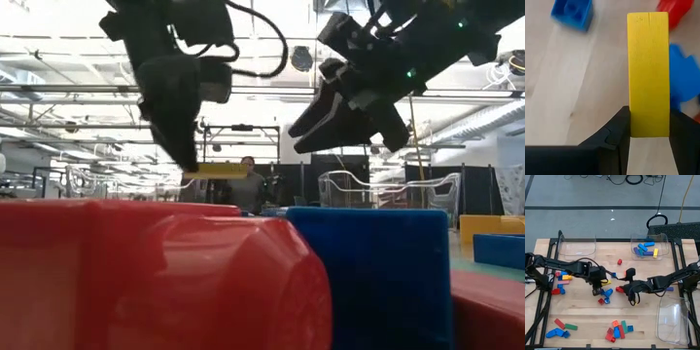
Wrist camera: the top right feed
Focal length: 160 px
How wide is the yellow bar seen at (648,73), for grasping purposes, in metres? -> About 0.024 metres
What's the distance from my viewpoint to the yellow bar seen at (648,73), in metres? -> About 0.095 metres
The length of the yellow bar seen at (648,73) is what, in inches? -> About 3.0 inches
